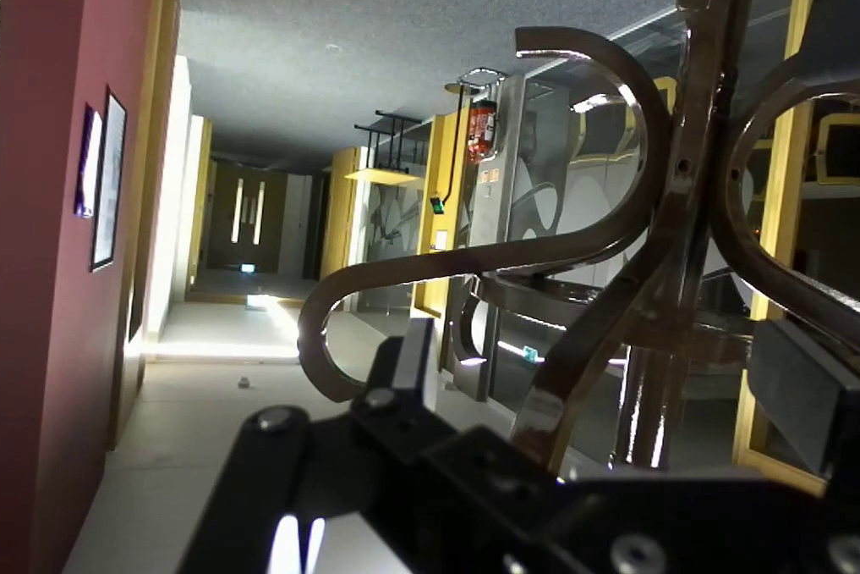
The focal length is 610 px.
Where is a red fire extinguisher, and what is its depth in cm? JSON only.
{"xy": [482, 111], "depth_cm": 584.4}
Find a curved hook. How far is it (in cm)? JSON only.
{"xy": [553, 253], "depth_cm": 43.0}
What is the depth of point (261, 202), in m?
7.84
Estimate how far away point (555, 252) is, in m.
0.43
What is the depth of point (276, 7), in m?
4.16
